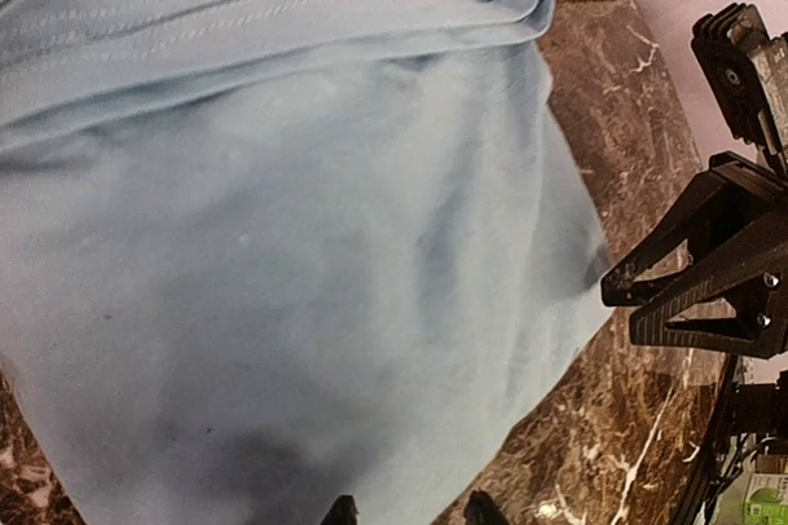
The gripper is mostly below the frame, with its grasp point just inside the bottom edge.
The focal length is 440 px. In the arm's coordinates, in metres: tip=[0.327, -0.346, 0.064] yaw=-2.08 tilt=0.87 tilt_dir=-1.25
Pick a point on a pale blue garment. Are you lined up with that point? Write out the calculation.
Pale blue garment: pixel (303, 250)
Where the gripper would land if lowered vertically: (349, 485)
Gap right in the image ≈ -0.015 m
Gap up in the image ≈ 0.065 m
Image right, in the arm's axes = (cos(yaw), sin(yaw)) = (cos(-2.08), sin(-2.08)) = (-0.487, -0.873)
Image up, in the arm's axes = (-sin(yaw), cos(yaw)) = (0.873, -0.487)
Move = gap right × image right + gap up × image up = -0.015 × (-0.487, -0.873) + 0.065 × (0.873, -0.487) = (0.064, -0.019) m
New position = tip + move = (0.327, -0.346) + (0.064, -0.019) = (0.391, -0.365) m
Length of the move = √(0.064² + (-0.019)²) = 0.067 m
Lined up (within 0.02 m)? 0.067 ≥ 0.02, so no
